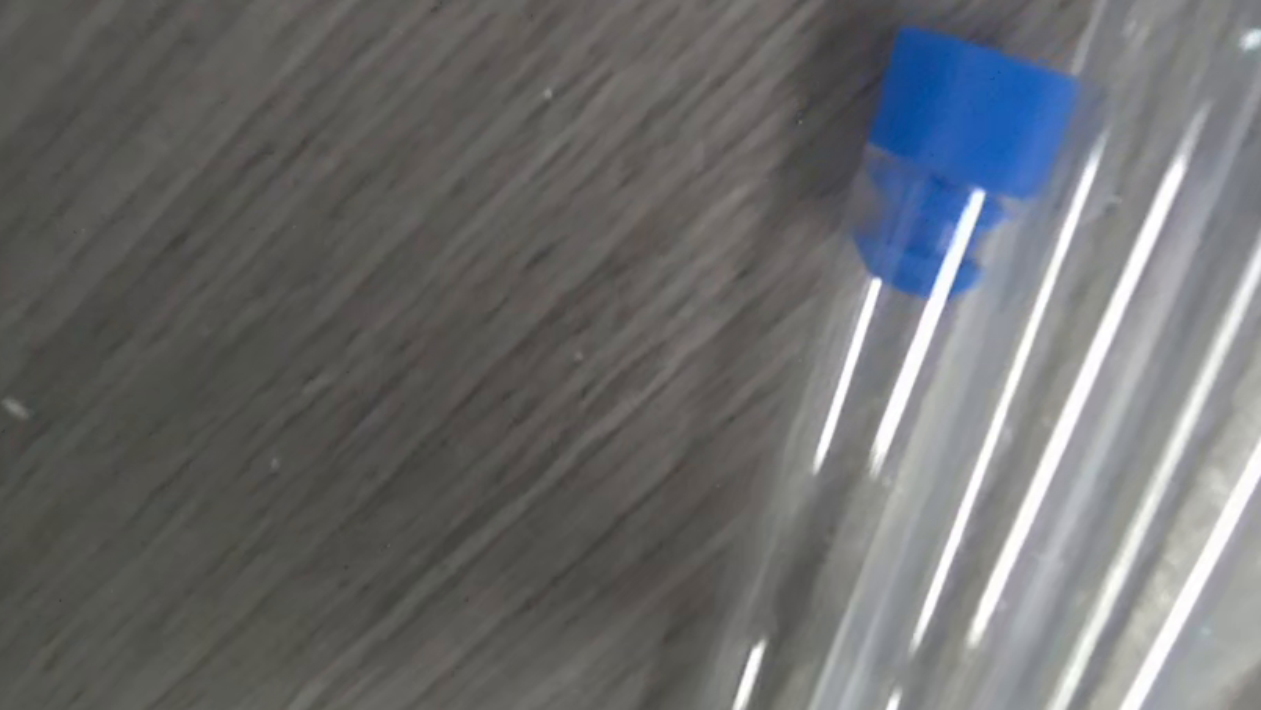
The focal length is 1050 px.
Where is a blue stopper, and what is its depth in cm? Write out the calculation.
Location: (973, 119)
Opposite edges: (870, 144), (1030, 193)
Size in the image = √((1030 - 870)² + (193 - 144)²) = 167 px
True size ≈ 1.4 cm
Depth = focal length · true size / size in the image = 1050 · 1.4 / 167 = 8.8 cm
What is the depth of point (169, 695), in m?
0.118
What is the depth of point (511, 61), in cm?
10.0
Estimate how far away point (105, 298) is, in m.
0.108
